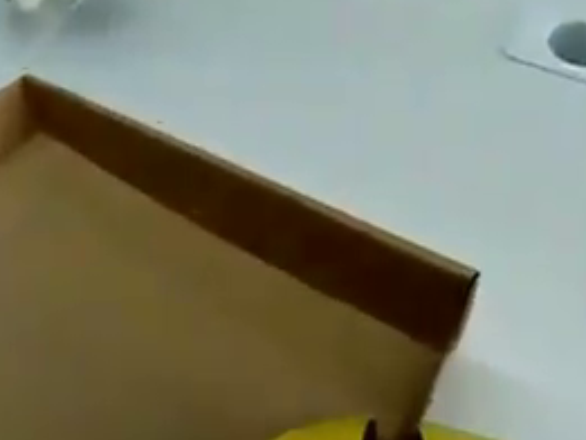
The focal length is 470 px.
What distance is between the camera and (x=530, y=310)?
0.183 m

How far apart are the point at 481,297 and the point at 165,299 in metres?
0.134

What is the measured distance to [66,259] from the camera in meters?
0.214

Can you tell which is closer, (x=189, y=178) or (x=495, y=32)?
(x=189, y=178)

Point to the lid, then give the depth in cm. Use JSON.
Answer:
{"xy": [104, 342], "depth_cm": 18.4}

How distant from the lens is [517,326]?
182mm

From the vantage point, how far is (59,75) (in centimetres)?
38.8

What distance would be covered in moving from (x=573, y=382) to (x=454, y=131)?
14.0cm

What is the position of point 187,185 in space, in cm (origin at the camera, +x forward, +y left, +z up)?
(19.8, 4.5, 1.4)

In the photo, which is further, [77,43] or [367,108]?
[77,43]

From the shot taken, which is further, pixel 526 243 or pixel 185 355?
pixel 526 243

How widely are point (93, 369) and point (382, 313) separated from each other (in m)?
0.120

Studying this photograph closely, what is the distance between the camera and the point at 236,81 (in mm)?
303

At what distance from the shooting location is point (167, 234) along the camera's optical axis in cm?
21.0

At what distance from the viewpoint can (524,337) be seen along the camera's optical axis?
0.179 meters

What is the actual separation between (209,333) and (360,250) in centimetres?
6.8

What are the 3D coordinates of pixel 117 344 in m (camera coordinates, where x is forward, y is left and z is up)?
(0.182, 0.074, -0.051)

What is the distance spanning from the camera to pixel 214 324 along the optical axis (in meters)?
0.180
